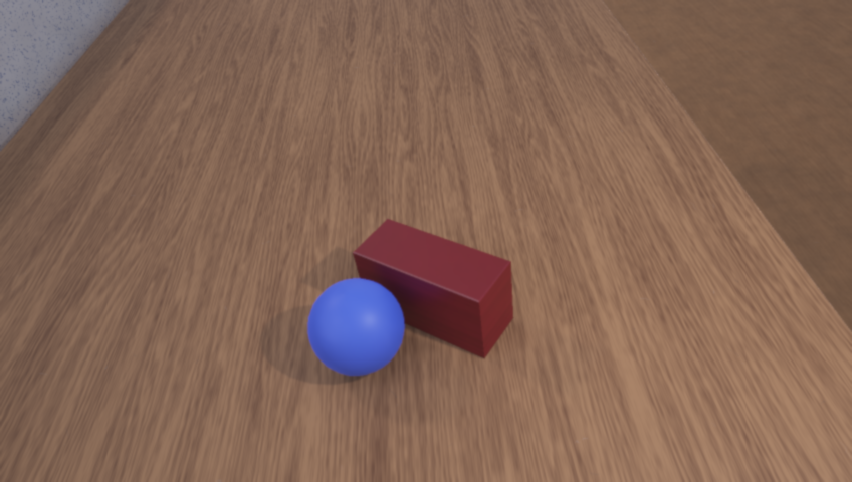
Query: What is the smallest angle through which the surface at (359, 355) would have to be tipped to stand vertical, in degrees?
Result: 12°
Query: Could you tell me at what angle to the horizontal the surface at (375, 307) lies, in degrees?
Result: 38°
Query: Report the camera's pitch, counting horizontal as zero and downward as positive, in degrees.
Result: 41°
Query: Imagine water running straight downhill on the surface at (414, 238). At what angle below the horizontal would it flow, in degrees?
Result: 0°
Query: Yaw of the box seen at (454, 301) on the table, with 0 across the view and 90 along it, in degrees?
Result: 34°
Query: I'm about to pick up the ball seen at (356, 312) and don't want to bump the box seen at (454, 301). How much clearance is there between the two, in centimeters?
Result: 0.6 cm
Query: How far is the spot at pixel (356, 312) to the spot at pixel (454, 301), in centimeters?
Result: 6.6 cm
